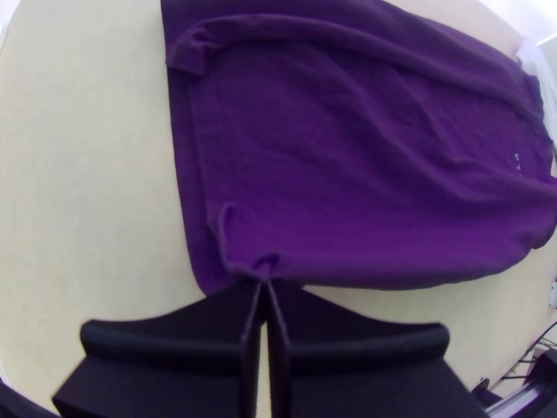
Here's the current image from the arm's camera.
Input: Pixel (470, 190) and pixel (210, 224): which of them is farther from the lens?
Output: pixel (470, 190)
Input: What's the range from the camera to the shirt at pixel (343, 169)? Answer in cm.
Output: 20.0cm
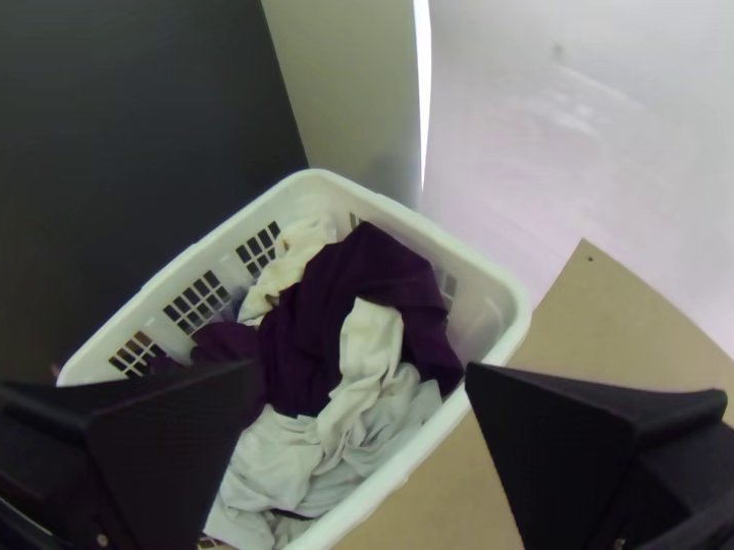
Input: Pixel (375, 419) and the white basket at pixel (305, 186): which of them is farther from the lens?
Output: the white basket at pixel (305, 186)
Input: What's the range from the camera to pixel (580, 149)? Answer in cm.
Output: 43.0cm
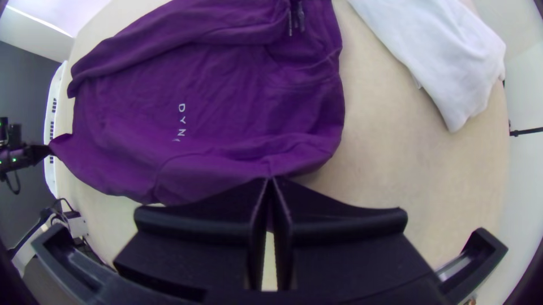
Input: What's the range from the camera to the shirt at pixel (225, 85)? Answer in cm.
Output: 21.7cm
